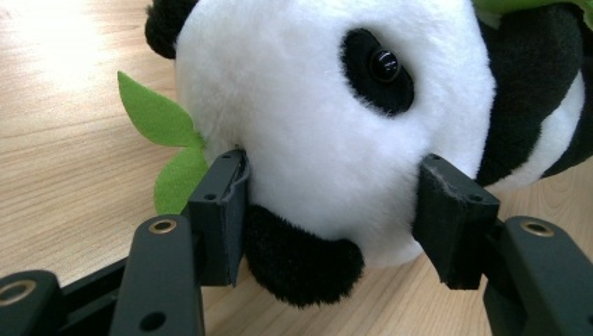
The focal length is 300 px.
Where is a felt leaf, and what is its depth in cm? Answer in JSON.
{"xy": [183, 171], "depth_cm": 10.8}
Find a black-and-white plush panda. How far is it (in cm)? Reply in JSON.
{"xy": [344, 87], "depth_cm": 9.4}
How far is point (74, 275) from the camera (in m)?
0.106
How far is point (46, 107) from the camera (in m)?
0.142
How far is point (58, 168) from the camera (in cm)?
12.7
